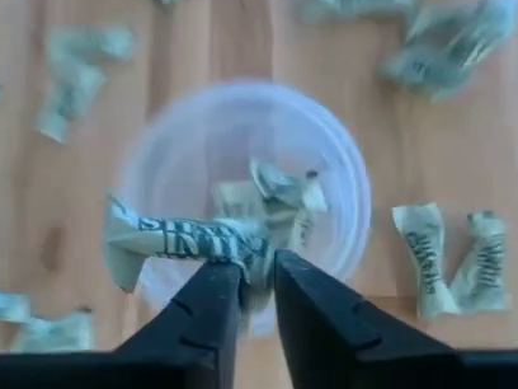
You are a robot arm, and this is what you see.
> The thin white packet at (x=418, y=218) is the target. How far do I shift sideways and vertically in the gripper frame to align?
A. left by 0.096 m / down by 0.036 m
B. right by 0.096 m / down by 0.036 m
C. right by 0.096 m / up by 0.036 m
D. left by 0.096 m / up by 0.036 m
B
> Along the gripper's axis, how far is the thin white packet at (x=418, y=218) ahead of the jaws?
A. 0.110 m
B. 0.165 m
A
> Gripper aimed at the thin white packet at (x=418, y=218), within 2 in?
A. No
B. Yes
A
